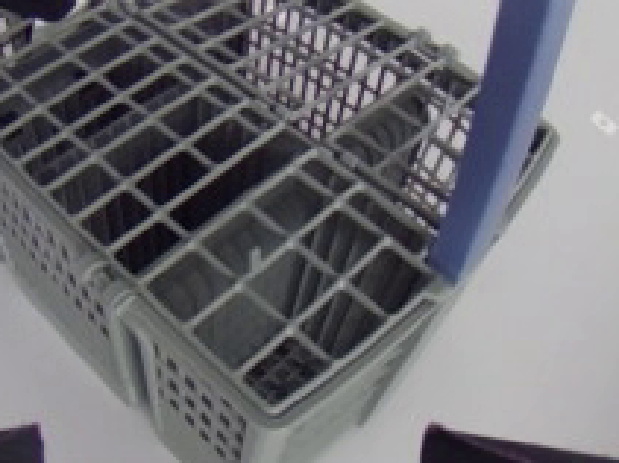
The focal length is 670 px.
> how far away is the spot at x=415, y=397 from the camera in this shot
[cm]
28.7 cm.
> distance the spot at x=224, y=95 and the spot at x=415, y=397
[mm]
158 mm.
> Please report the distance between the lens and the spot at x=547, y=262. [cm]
34.4 cm.
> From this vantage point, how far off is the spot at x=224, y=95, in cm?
21.1 cm.
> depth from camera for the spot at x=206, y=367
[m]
0.154 m.
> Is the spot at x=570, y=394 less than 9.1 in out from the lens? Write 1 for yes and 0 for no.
0
